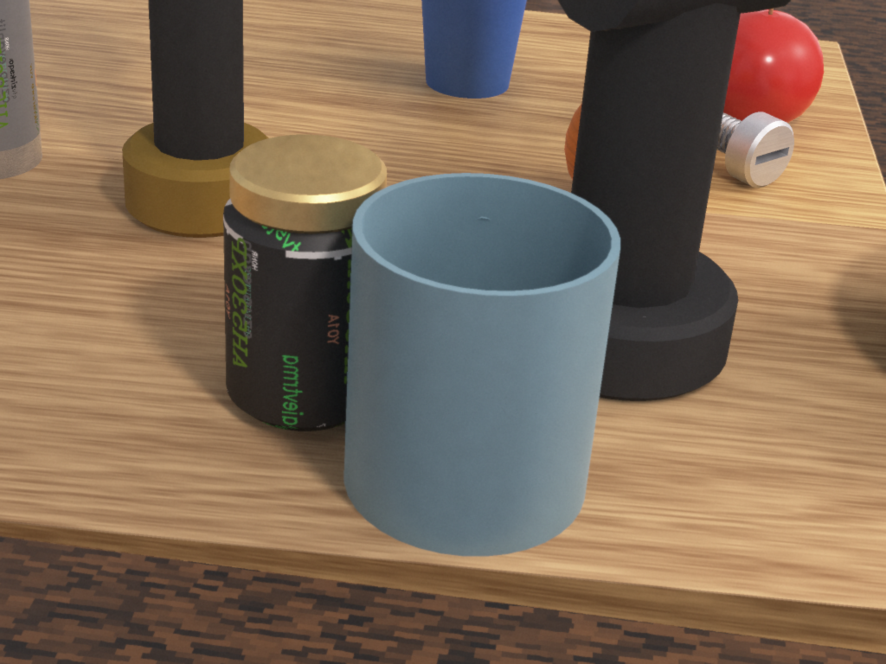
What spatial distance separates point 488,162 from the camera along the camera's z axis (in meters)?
0.786

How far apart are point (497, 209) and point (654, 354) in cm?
9.6

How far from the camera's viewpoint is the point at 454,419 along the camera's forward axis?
470mm

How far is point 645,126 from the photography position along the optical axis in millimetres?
546

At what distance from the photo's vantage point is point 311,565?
52.4 cm

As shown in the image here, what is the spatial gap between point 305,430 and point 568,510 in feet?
0.360

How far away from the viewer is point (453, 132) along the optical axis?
2.683 feet

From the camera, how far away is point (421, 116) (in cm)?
83.5

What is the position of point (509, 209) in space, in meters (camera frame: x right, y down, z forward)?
(0.024, -0.044, 0.525)

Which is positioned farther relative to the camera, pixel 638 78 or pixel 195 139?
pixel 195 139

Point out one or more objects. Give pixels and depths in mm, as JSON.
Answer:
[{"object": "mug", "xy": [474, 364], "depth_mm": 459}]

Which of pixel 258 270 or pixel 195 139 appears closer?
pixel 258 270

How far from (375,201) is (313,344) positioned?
0.063 metres

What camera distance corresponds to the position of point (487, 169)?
777 millimetres

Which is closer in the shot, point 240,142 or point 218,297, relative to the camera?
point 218,297

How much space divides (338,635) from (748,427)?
101.4cm

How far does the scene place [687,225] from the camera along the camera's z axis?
0.573 metres

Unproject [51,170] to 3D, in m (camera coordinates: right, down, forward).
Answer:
(-0.200, -0.083, 0.740)
